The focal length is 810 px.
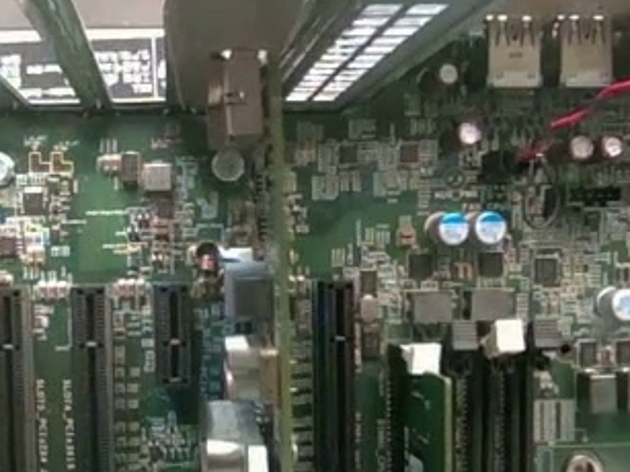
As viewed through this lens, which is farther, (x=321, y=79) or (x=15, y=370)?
(x=15, y=370)

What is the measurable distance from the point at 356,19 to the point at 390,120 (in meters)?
0.092

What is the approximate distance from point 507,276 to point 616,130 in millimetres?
47

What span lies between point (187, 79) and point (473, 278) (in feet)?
0.312

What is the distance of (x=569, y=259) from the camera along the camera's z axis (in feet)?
0.730

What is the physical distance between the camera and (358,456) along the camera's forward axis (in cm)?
21.1

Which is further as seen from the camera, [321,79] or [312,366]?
[312,366]

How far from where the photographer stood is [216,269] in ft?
0.674

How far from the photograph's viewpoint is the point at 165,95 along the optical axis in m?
0.194

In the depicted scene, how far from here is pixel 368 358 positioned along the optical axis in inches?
8.38

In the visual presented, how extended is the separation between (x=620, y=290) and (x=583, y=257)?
1.2cm

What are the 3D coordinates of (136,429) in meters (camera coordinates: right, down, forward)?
(-0.046, 0.050, 0.202)

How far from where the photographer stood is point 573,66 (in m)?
0.207

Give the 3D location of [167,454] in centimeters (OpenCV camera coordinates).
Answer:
(-3.8, 5.6, 20.4)

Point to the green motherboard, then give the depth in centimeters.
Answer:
(66, 386), 19.9 centimeters

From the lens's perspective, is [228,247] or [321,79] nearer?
[321,79]

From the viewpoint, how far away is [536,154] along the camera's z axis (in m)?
0.204

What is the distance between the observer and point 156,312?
20.2 centimetres
